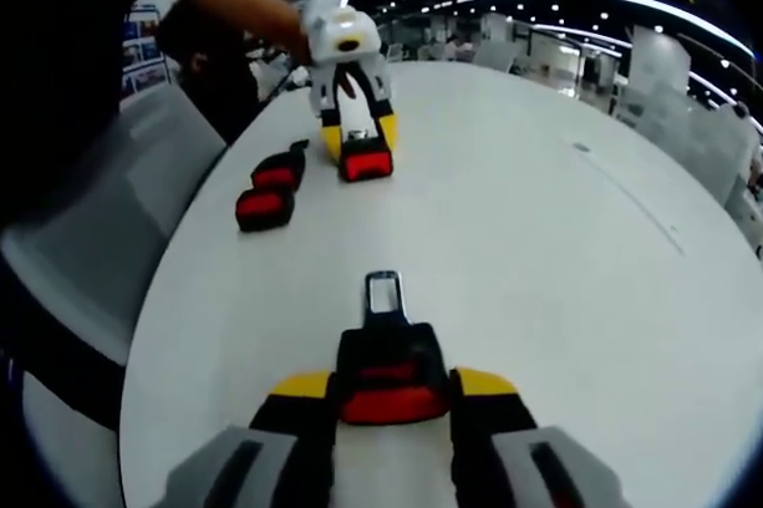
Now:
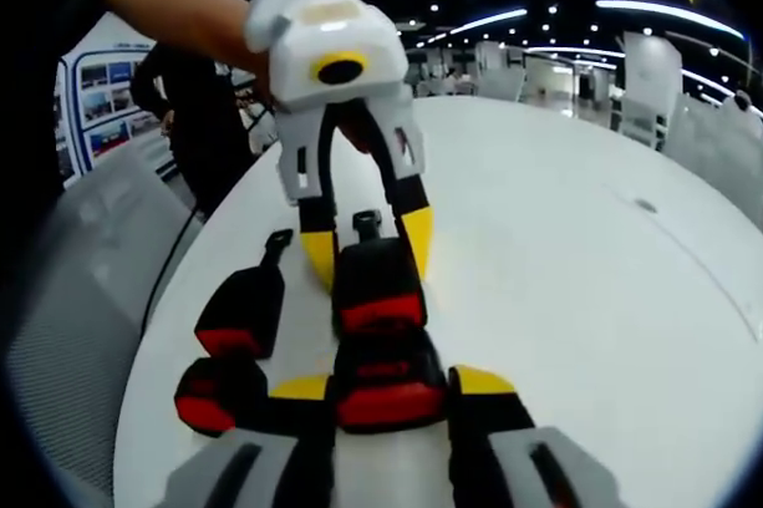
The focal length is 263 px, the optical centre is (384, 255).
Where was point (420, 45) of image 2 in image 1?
[425, 10]
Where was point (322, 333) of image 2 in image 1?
[331, 180]
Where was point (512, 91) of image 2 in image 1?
[504, 63]
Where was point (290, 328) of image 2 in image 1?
[311, 180]
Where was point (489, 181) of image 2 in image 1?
[452, 119]
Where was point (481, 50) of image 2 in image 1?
[486, 21]
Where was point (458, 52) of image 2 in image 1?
[463, 21]
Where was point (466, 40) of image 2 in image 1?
[472, 10]
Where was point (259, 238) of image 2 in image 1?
[284, 146]
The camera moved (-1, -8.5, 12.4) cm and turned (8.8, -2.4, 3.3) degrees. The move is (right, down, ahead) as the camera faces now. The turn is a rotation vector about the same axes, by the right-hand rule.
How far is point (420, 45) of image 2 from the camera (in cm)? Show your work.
Same point in image 1: (425, 10)
Lens distortion: too large to triangulate
Estimated depth ≈ 464.9 cm
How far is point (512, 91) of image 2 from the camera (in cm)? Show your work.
Same point in image 1: (504, 63)
Lens distortion: too large to triangulate
Estimated depth ≈ 112.1 cm
